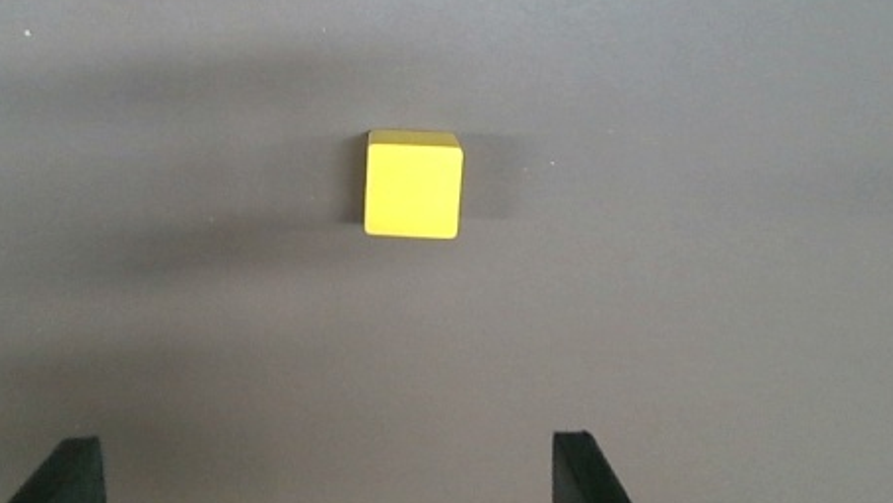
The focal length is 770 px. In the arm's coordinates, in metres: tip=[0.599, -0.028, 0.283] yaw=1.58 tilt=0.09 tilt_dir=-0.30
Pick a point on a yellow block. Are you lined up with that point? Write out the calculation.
Yellow block: at (411, 166)
Spot straight below the gripper: (367, 186)
Error right in the image ≈ 0.024 m
Error up in the image ≈ 0.011 m
Image right, in the arm's axes = (cos(yaw), sin(yaw)) = (cos(1.58), sin(1.58)) = (-0.009, 1.000)
Image up, in the arm's axes = (-sin(yaw), cos(yaw)) = (-1.000, -0.009)
Move = error right × image right + error up × image up = 0.024 × (-0.009, 1.000) + 0.011 × (-1.000, -0.009) = (-0.011, 0.024) m
Target = tip + move = (0.599, -0.028) + (-0.011, 0.024) = (0.588, -0.004) m
Length of the move = √((-0.011)² + 0.024²) = 0.026 m
Lined up (within 0.02 m)? 0.026 ≥ 0.02, so no
